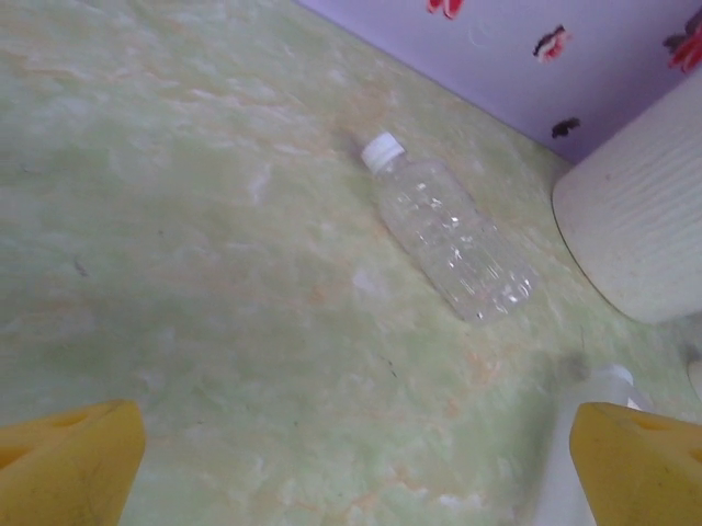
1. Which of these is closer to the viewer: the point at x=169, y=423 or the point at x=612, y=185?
The point at x=169, y=423 is the nearer one.
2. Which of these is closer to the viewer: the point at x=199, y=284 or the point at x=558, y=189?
The point at x=199, y=284 is the nearer one.
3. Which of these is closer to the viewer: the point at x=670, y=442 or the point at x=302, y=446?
The point at x=670, y=442 is the nearer one.
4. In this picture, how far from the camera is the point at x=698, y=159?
0.394 m from the camera.
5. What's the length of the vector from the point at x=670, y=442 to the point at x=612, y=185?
It's about 0.469 m.
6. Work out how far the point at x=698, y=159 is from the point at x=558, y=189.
Best guess: 0.157 m.
